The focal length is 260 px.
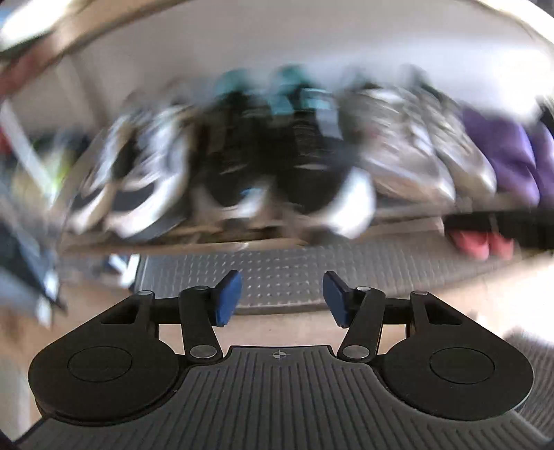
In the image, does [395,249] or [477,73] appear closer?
[477,73]

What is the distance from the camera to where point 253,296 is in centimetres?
51.5

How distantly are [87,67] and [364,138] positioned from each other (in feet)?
1.79

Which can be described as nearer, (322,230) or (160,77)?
(322,230)

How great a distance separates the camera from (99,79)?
1.248 ft

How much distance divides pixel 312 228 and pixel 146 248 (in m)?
0.20

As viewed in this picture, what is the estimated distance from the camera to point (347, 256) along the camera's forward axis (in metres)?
0.56

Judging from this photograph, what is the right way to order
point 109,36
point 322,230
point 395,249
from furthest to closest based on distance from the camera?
point 395,249 → point 109,36 → point 322,230

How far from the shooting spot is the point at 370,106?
302 mm

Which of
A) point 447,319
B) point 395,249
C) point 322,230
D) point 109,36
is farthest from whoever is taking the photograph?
point 395,249

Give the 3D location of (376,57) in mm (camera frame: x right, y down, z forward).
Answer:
(167, -284, 373)

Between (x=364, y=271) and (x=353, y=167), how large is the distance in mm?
330

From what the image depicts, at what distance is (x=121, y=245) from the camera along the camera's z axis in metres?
0.29

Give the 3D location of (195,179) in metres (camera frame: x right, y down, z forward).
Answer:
(-0.101, -0.045, 0.288)

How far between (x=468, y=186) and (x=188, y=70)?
1.613 ft

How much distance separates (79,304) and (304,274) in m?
0.65

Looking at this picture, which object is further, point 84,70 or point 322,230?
point 84,70

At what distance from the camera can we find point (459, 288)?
481mm

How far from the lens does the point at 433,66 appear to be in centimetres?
36.2

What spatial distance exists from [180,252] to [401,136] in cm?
30.5

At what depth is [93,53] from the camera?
33.3cm

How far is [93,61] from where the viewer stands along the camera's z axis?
34.7 cm

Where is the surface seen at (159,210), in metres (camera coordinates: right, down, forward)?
(-0.140, -0.009, 0.271)
